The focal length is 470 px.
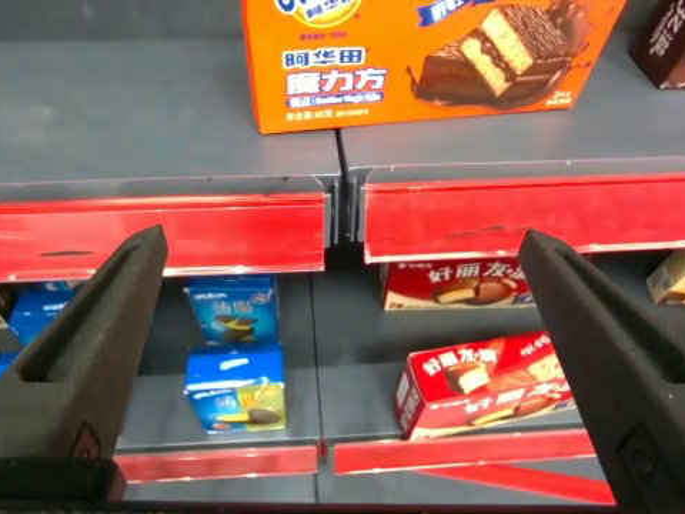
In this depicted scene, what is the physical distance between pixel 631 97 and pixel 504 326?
1.362 ft

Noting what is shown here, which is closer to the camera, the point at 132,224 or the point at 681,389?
the point at 681,389

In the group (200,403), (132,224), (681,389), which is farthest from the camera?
(200,403)

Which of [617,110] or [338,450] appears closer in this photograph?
[617,110]

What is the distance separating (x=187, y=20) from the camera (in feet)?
1.005

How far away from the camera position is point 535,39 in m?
0.227

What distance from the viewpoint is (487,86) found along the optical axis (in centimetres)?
24.3

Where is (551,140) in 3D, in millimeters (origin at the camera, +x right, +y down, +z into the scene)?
(107, -60, 246)

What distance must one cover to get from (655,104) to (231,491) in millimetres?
577

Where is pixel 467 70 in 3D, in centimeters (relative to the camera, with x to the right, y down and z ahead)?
(6.1, -9.2, 23.4)

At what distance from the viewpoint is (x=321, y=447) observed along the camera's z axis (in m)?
0.557

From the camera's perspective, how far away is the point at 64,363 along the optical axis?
0.253 feet

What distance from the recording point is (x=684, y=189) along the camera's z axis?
24.3 centimetres

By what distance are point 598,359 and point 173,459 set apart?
0.541 meters

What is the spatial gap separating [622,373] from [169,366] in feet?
1.905

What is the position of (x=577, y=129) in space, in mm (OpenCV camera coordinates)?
(124, -68, 253)

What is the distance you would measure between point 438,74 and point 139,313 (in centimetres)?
19.2

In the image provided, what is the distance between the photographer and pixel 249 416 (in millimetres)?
507

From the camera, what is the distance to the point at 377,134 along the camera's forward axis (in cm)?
24.3

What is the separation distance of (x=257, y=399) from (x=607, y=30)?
0.415 m

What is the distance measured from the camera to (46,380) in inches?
2.93

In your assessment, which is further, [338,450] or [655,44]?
[338,450]

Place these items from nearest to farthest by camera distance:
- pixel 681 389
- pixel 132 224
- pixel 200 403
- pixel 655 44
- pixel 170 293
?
pixel 681 389 → pixel 132 224 → pixel 655 44 → pixel 200 403 → pixel 170 293
